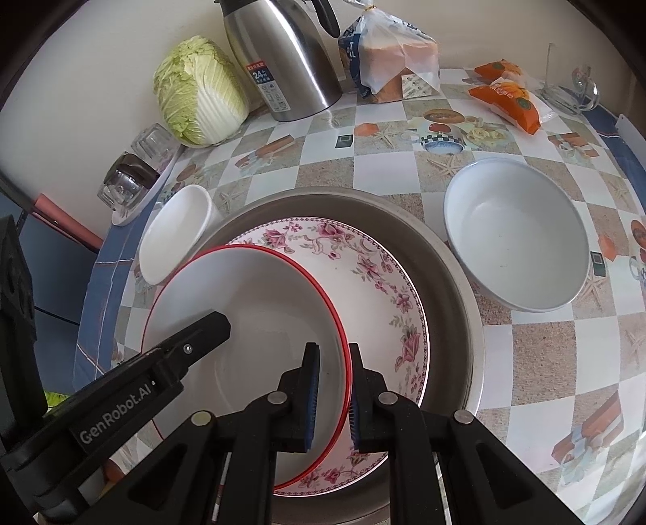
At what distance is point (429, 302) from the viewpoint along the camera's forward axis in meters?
0.125

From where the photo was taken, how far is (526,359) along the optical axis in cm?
13.4

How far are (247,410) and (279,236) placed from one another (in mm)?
134

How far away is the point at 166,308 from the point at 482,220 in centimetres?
22.0

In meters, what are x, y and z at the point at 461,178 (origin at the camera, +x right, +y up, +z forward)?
(0.093, 0.074, 0.143)

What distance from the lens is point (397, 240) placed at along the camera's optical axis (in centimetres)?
14.4

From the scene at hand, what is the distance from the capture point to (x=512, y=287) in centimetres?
14.7

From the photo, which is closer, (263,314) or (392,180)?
(263,314)

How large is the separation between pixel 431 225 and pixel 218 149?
1.269 feet

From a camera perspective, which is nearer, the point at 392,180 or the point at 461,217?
the point at 461,217

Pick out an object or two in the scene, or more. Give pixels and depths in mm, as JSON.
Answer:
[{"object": "round white bowl", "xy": [517, 238], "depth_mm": 148}, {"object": "red-rimmed bowl", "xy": [250, 319], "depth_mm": 151}, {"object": "floral plate", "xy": [363, 267], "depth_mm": 158}, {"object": "steel basin", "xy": [452, 283], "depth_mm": 121}, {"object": "checkered table", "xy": [525, 355], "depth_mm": 136}]

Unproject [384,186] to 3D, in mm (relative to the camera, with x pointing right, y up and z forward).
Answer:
(56, 96, 225)

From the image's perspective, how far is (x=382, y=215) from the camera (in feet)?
0.494

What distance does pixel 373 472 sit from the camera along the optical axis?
99 millimetres

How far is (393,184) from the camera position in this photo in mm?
223

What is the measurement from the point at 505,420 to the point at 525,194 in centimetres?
17.1

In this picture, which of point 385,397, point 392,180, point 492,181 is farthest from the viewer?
point 392,180

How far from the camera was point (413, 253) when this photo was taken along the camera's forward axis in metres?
0.137
